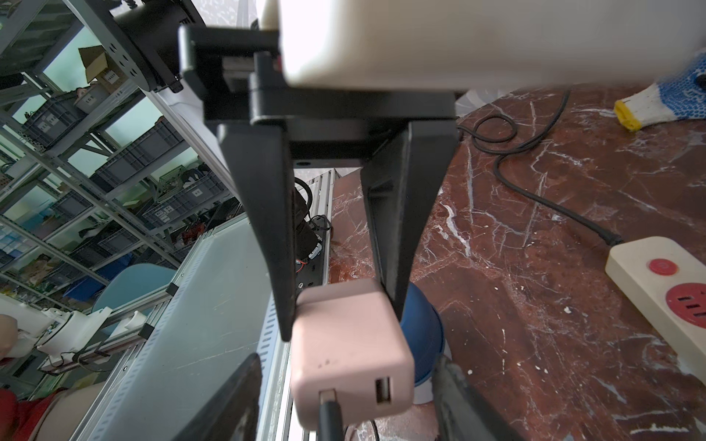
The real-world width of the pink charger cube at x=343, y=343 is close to 3.9 cm.
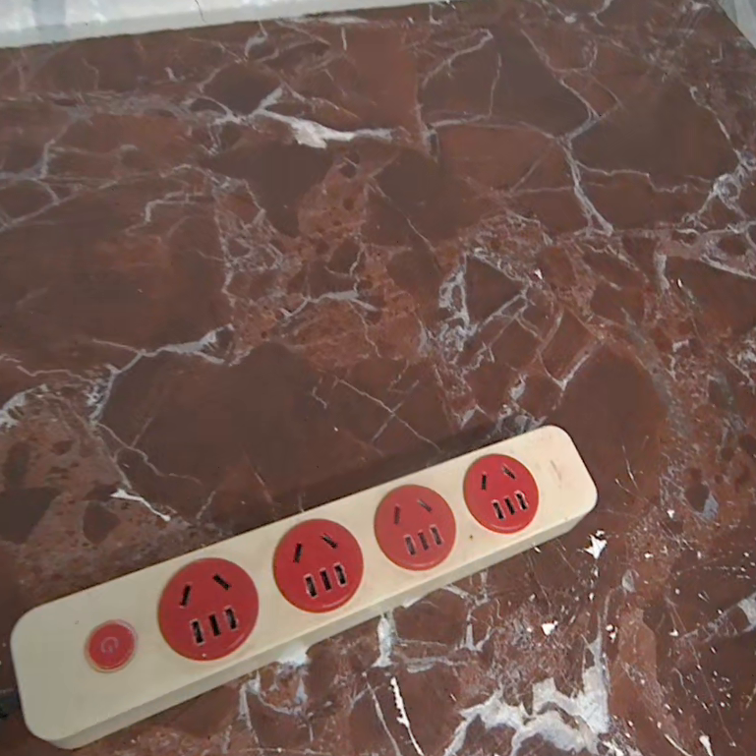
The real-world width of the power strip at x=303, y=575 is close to 4.9 cm.
